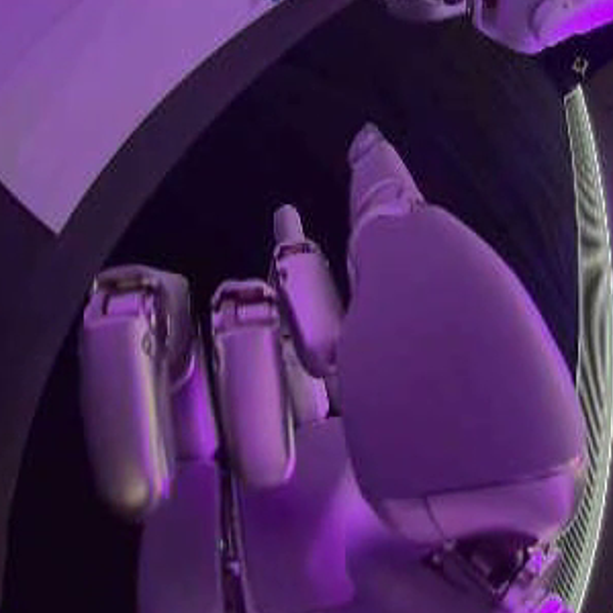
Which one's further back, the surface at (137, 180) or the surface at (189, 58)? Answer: surface at (137, 180)
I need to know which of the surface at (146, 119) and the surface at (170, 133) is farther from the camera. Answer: surface at (170, 133)
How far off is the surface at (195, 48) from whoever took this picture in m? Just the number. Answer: 0.182
